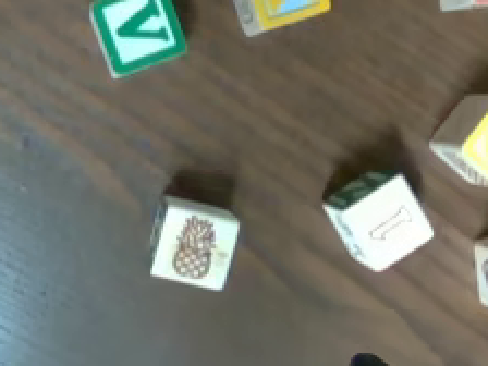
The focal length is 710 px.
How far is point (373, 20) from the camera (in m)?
0.315
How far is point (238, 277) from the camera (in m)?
0.317
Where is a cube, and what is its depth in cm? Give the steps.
Location: (375, 212)
Edges: (355, 179), (402, 255)
Size in the image = √((402 - 355)² + (255 - 179)²) = 89 px
Physical size ≈ 3.7 cm
Depth = focal length × physical size / size in the image = 710 × 3.7 / 89 = 29.5 cm
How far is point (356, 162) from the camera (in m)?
0.319
